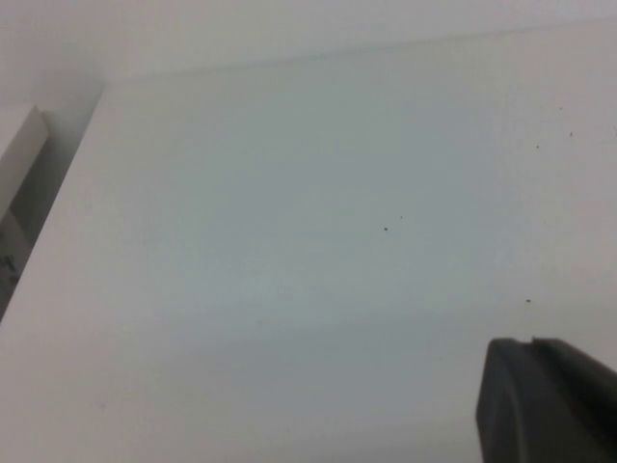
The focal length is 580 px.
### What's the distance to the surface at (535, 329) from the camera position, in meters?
I'd say 0.313 m.

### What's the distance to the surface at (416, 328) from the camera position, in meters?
I'd say 0.325 m.

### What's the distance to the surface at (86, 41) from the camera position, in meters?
I'd say 0.597 m.

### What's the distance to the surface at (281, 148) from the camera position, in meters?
I'd say 0.495 m.

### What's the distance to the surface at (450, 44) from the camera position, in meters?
I'd say 0.601 m.

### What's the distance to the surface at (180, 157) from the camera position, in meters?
I'd say 0.507 m.

